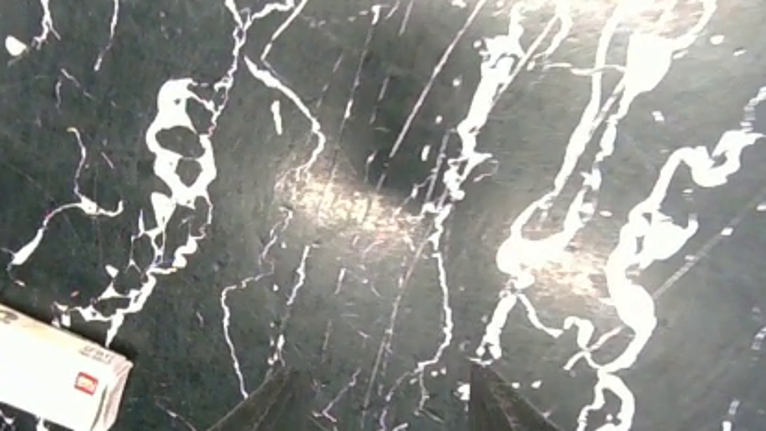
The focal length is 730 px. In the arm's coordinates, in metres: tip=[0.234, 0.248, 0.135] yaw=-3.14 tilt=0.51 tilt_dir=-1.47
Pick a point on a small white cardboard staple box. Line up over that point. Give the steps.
Small white cardboard staple box: pixel (36, 367)
Where the gripper would land: (406, 230)
Error right in the picture ≈ -0.136 m
Error up in the picture ≈ -0.050 m
Picture right, in the arm's axes = (cos(yaw), sin(yaw)) = (cos(-3.14), sin(-3.14)) = (-1.000, -0.002)
Picture up, in the arm's axes = (-sin(yaw), cos(yaw)) = (0.002, -1.000)
Move = error right * picture right + error up * picture up = -0.136 * (-1.000, -0.002) + (-0.050) * (0.002, -1.000) = (0.136, 0.050) m
New position = tip + move = (0.234, 0.248) + (0.136, 0.050) = (0.370, 0.298) m
Distance to move = sqrt(0.136^2 + 0.050^2) = 0.145 m
Lined up to begin with (within 0.02 m)? 0.145 >= 0.02, so no
